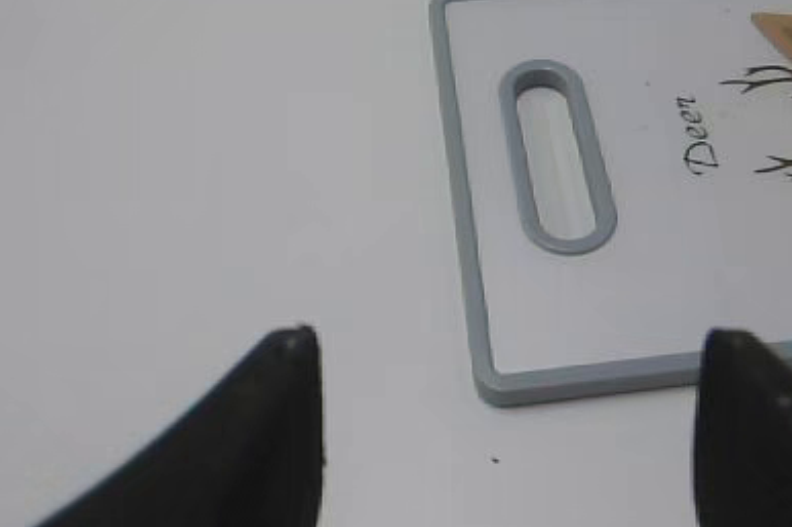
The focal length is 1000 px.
How far forward of the tool tip is the cutting board at pixel (692, 189), along the tool axis in centimeters?
Answer: 29.9 cm
For alignment with the cutting board at pixel (692, 189), would you move the gripper left or right?
Answer: right
